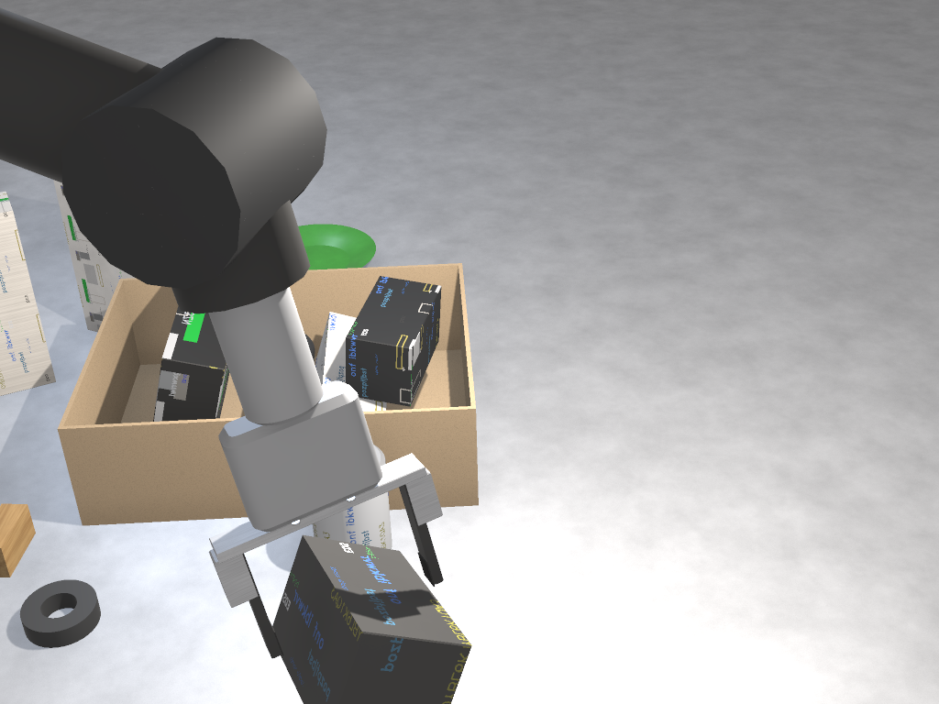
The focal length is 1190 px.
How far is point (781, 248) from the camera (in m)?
1.670
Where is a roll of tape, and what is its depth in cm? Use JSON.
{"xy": [63, 625], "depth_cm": 105.6}
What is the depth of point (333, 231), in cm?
171.8
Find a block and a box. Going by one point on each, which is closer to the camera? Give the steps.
Block: pixel (14, 535), depth ≈ 114.5 cm
Box: pixel (366, 629), depth ≈ 65.7 cm
Depths: 65.7 < 114.5
Closer: box
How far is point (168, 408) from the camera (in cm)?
117.2
